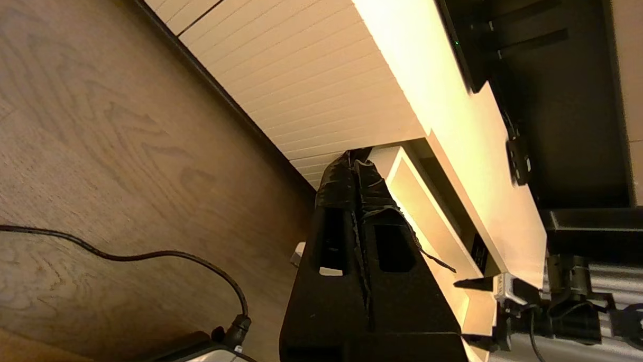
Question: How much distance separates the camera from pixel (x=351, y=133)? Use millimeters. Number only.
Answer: 476

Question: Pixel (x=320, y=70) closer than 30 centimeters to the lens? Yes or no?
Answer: no

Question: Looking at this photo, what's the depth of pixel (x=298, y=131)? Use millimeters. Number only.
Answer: 500

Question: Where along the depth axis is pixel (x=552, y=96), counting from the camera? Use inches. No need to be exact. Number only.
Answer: 29

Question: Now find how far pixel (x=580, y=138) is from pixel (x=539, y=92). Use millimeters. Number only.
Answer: 162

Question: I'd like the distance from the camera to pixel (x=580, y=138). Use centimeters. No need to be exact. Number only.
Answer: 79

